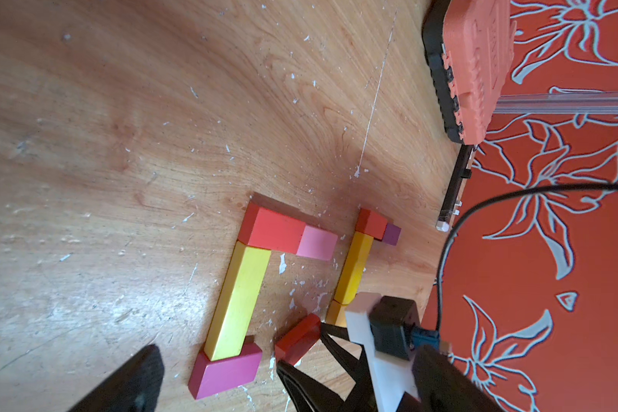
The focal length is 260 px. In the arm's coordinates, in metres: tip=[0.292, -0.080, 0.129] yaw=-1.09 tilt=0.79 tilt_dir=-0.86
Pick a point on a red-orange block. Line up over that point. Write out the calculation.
Red-orange block: at (372, 224)
Where the gripper would land: (168, 254)
Error right in the image ≈ 0.249 m
Error up in the image ≈ -0.040 m, after correcting for the viewing angle (in raw pixels, the point is above the landing spot)
Image right, in the arm's axes = (cos(yaw), sin(yaw)) = (cos(-1.09), sin(-1.09)) = (0.462, -0.887)
Image up, in the arm's axes = (-sin(yaw), cos(yaw)) = (0.887, 0.462)
Move = error right · image right + error up · image up = 0.249 · (0.462, -0.887) + (-0.040) · (0.887, 0.462) = (0.080, -0.239) m
Target = tip + move = (0.292, -0.080) + (0.080, -0.239) = (0.372, -0.319) m
Distance to move = √(0.080² + (-0.239)²) = 0.252 m
Lined up to begin with (within 0.02 m)? 0.252 ≥ 0.02, so no
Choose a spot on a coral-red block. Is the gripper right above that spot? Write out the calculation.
Coral-red block: at (272, 232)
Where the gripper would land: (168, 254)
Error right in the image ≈ 0.079 m
Error up in the image ≈ -0.003 m
Image right, in the arm's axes = (cos(yaw), sin(yaw)) = (cos(-1.09), sin(-1.09)) = (0.462, -0.887)
Image up, in the arm's axes = (-sin(yaw), cos(yaw)) = (0.887, 0.462)
Move = error right · image right + error up · image up = 0.079 · (0.462, -0.887) + (-0.003) · (0.887, 0.462) = (0.034, -0.071) m
Target = tip + move = (0.292, -0.080) + (0.034, -0.071) = (0.326, -0.151) m
Distance to move = √(0.034² + (-0.071)²) = 0.079 m
Lined up (within 0.02 m)? 0.079 ≥ 0.02, so no
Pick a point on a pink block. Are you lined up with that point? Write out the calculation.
Pink block: at (317, 243)
Where the gripper would land: (168, 254)
Error right in the image ≈ 0.138 m
Error up in the image ≈ -0.030 m, after correcting for the viewing angle (in raw pixels, the point is above the landing spot)
Image right, in the arm's axes = (cos(yaw), sin(yaw)) = (cos(-1.09), sin(-1.09)) = (0.462, -0.887)
Image up, in the arm's axes = (-sin(yaw), cos(yaw)) = (0.887, 0.462)
Move = error right · image right + error up · image up = 0.138 · (0.462, -0.887) + (-0.030) · (0.887, 0.462) = (0.037, -0.136) m
Target = tip + move = (0.292, -0.080) + (0.037, -0.136) = (0.329, -0.216) m
Distance to move = √(0.037² + (-0.136)²) = 0.141 m
Lined up (within 0.02 m)? 0.141 ≥ 0.02, so no
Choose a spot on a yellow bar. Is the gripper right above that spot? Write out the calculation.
Yellow bar: at (239, 299)
Where the gripper would land: (168, 254)
Error right in the image ≈ 0.045 m
Error up in the image ≈ -0.048 m
Image right, in the arm's axes = (cos(yaw), sin(yaw)) = (cos(-1.09), sin(-1.09)) = (0.462, -0.887)
Image up, in the arm's axes = (-sin(yaw), cos(yaw)) = (0.887, 0.462)
Move = error right · image right + error up · image up = 0.045 · (0.462, -0.887) + (-0.048) · (0.887, 0.462) = (-0.022, -0.062) m
Target = tip + move = (0.292, -0.080) + (-0.022, -0.062) = (0.270, -0.142) m
Distance to move = √((-0.022)² + (-0.062)²) = 0.066 m
Lined up (within 0.02 m)? 0.066 ≥ 0.02, so no
